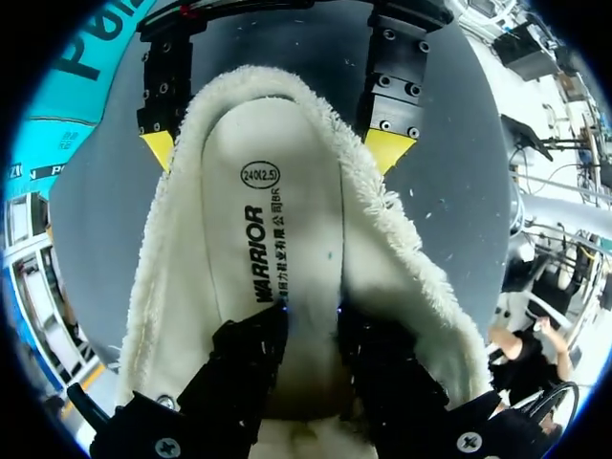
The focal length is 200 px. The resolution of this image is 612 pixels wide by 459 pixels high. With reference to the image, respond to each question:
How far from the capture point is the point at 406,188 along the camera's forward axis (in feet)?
0.343

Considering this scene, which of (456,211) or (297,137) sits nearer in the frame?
(297,137)

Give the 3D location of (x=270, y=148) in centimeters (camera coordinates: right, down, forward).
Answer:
(-1.7, -3.5, 7.5)

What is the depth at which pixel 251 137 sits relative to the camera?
0.241 feet

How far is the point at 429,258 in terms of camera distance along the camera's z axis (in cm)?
11.2

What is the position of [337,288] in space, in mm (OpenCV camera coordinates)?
(12, 25, 91)

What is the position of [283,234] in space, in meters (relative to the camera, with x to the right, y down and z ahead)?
(-0.012, 0.000, 0.086)

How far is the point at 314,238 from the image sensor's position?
8.6cm

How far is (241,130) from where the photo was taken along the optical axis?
7.2 cm

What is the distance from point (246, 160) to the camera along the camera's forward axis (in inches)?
3.03

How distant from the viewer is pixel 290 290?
0.311 ft

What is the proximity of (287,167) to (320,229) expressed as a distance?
0.029m

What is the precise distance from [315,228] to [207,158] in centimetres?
5.8

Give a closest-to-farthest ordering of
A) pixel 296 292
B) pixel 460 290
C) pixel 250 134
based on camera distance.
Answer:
pixel 250 134
pixel 296 292
pixel 460 290

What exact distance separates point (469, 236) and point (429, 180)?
0.053m

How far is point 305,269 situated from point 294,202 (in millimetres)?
30

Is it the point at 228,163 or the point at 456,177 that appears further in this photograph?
the point at 456,177

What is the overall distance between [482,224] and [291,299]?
0.140 metres

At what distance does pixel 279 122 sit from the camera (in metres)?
0.071

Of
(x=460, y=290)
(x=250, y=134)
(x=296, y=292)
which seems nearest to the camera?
(x=250, y=134)

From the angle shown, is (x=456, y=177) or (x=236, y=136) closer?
(x=236, y=136)

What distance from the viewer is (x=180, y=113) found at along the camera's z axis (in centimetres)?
6.1

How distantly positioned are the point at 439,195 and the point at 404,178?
1.05 inches
